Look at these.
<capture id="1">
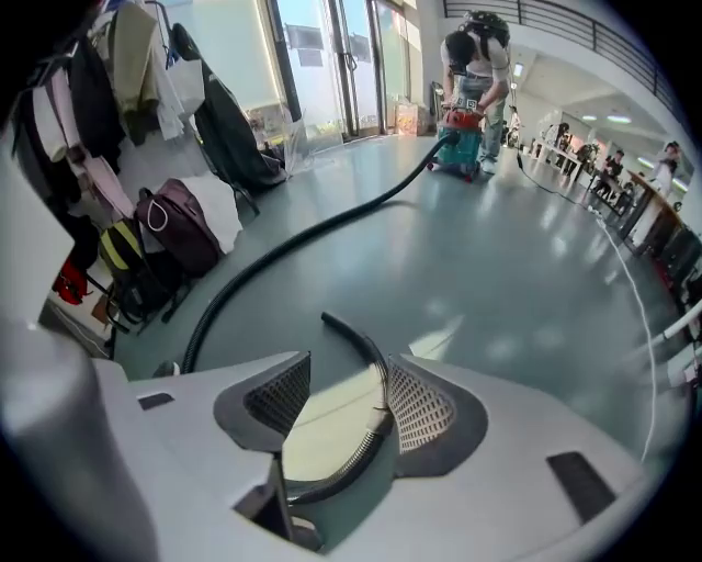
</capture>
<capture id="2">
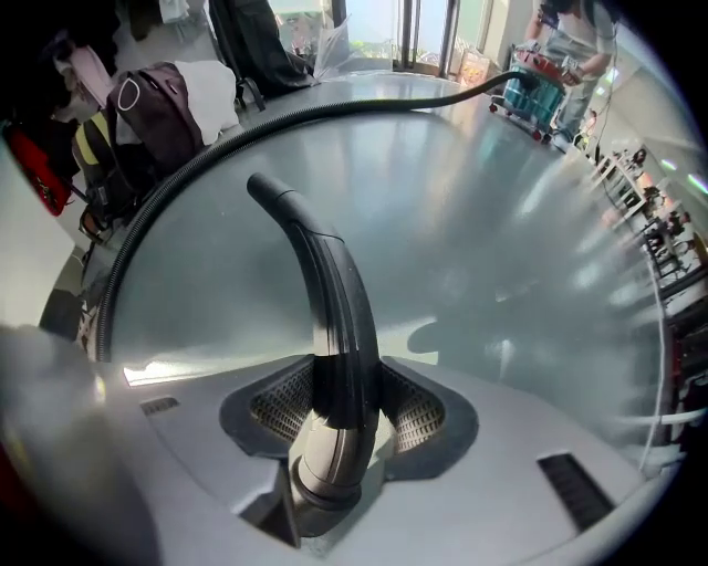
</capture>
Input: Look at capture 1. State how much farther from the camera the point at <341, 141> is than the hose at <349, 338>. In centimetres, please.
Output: The point at <341, 141> is 132.2cm farther back.
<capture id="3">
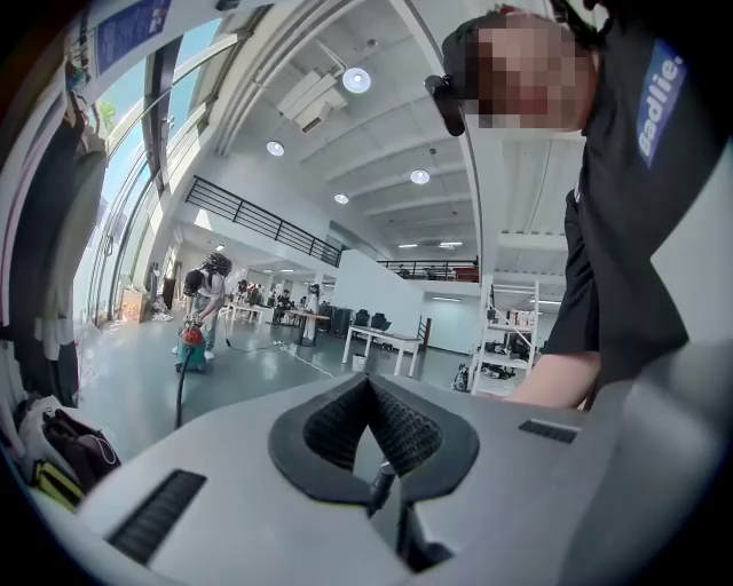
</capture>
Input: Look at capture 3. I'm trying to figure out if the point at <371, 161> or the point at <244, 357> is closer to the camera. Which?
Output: The point at <244, 357> is closer.
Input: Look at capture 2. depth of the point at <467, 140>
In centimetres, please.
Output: The depth is 30.5cm.
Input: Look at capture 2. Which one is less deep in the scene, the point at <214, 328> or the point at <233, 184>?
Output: The point at <214, 328> is nearer the lens.
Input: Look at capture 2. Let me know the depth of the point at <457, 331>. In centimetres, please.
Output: Roughly 15.1cm from the viewpoint.
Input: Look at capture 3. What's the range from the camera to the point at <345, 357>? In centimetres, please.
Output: That's 320.9cm.
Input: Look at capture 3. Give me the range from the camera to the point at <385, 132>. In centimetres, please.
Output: 407.5cm.
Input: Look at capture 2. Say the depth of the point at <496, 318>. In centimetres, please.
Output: About 15.1cm.
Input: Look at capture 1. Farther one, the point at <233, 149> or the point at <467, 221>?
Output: The farther one is the point at <233, 149>.
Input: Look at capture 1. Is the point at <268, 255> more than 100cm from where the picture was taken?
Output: nope
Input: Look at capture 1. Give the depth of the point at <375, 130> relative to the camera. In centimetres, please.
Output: It's about 206.0cm away.
